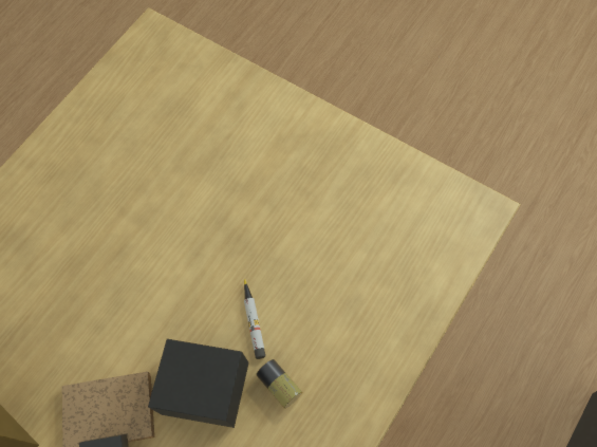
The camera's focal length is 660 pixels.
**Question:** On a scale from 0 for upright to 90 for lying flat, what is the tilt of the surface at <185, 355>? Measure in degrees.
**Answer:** 90

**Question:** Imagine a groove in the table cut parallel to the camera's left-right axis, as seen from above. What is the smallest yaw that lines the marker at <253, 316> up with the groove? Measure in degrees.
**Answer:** 78

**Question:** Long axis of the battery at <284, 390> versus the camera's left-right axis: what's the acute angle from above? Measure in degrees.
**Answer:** 50

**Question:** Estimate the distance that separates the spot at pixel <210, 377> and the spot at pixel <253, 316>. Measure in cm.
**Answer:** 12.1

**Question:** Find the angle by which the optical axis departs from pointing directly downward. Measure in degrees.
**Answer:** 25

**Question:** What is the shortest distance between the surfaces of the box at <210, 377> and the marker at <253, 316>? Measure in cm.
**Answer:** 1.1

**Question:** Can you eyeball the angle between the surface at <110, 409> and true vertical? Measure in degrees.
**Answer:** 90

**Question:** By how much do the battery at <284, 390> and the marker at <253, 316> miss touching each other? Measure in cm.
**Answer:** 1.3

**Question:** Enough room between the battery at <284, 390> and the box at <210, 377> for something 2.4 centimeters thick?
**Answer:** no

